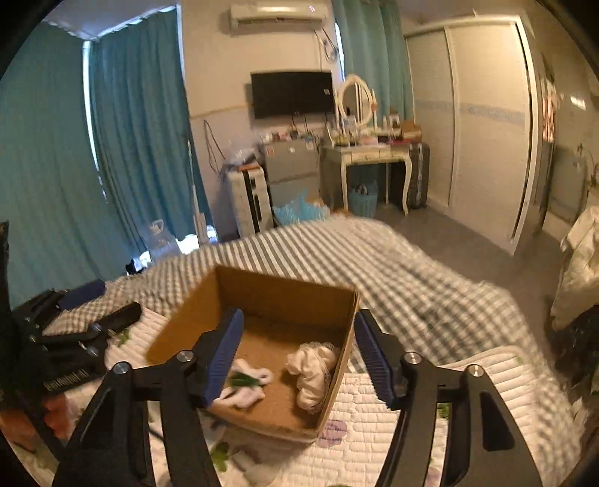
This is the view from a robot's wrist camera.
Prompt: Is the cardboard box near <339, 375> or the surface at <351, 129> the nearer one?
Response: cardboard box near <339, 375>

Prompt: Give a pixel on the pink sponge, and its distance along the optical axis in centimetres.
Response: not found

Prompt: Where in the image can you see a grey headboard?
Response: not in frame

